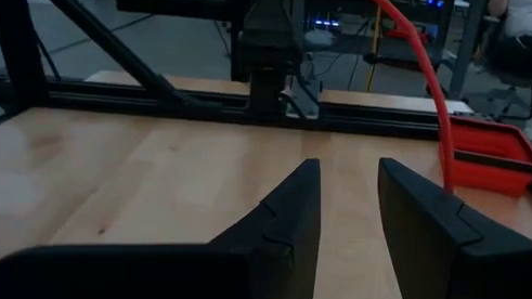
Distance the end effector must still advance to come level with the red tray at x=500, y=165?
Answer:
0.269 m
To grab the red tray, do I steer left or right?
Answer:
right
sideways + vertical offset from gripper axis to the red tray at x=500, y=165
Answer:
right by 0.206 m, down by 0.147 m
